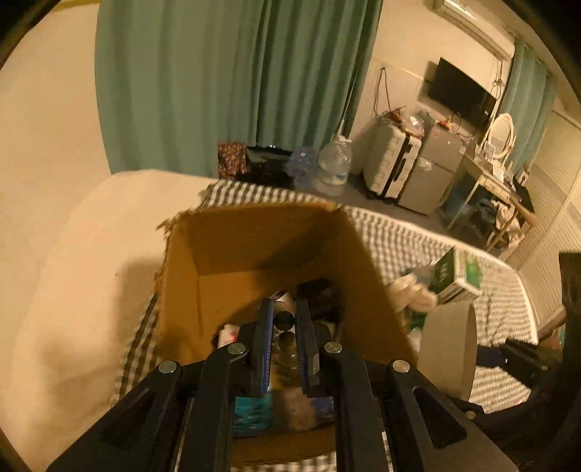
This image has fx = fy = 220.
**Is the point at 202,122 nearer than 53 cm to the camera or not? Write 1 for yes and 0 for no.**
0

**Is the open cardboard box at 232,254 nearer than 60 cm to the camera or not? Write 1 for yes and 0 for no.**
1

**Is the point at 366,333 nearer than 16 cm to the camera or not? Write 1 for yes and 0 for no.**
0

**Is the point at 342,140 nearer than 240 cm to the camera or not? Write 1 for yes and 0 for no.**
1

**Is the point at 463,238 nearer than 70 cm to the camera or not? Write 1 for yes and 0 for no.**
0

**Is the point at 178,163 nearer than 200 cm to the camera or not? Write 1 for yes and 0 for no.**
1

